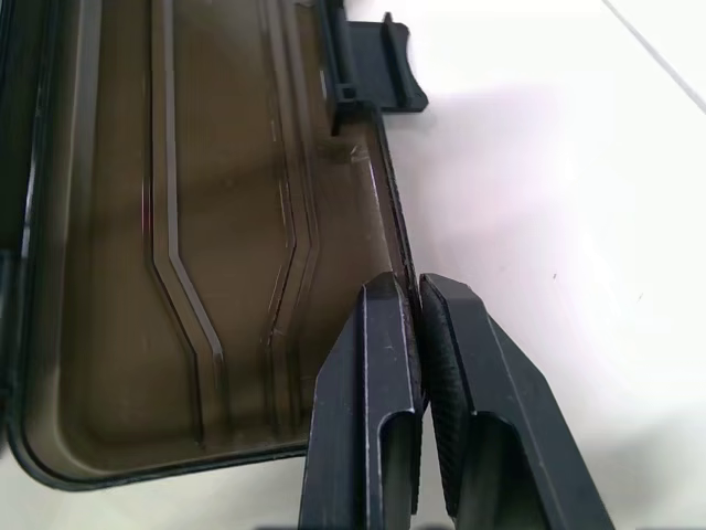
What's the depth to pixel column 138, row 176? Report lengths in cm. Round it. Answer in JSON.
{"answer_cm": 11}
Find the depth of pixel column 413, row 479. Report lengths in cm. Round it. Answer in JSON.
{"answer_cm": 7}
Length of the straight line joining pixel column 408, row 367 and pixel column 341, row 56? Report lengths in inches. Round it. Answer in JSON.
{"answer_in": 4}
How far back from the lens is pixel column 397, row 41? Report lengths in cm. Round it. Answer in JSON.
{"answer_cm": 13}
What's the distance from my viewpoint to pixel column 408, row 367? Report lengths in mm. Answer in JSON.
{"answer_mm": 66}
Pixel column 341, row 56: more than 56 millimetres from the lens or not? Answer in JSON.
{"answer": true}
